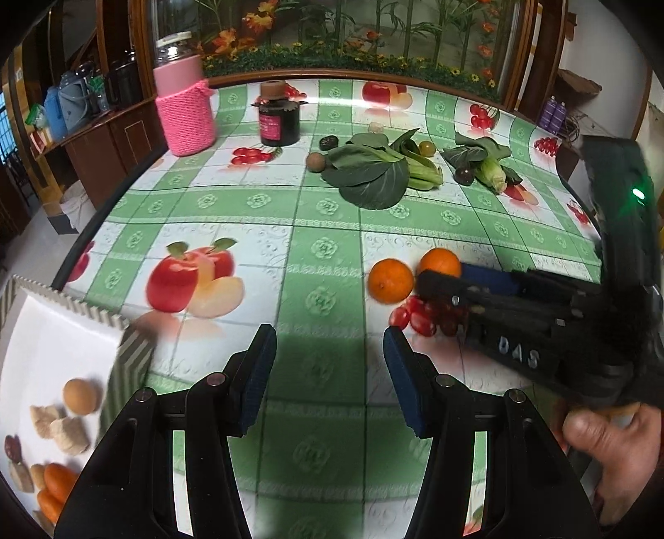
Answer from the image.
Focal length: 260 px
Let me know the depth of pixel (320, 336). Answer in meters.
I'd estimate 0.160 m.
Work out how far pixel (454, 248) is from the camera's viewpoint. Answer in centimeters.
I'd estimate 21.4 cm.
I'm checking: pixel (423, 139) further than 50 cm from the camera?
no
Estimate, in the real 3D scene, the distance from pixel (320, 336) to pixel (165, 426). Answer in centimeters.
11.1 cm or so.
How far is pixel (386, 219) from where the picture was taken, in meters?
Roughly 0.230 m from the viewpoint.
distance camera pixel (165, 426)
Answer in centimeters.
Its depth is about 6.2 cm.
